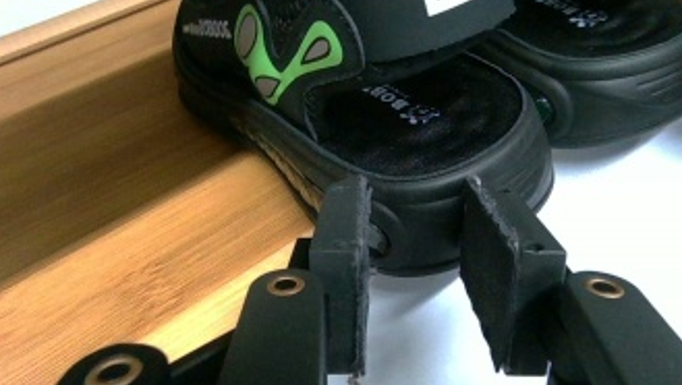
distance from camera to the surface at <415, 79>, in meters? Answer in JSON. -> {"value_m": 0.135}
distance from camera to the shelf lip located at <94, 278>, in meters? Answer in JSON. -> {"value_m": 0.152}
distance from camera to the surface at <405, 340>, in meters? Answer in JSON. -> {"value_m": 0.130}
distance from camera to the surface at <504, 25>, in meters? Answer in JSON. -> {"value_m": 0.148}
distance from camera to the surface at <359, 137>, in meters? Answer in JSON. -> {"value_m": 0.107}
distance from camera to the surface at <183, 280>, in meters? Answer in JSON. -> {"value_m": 0.147}
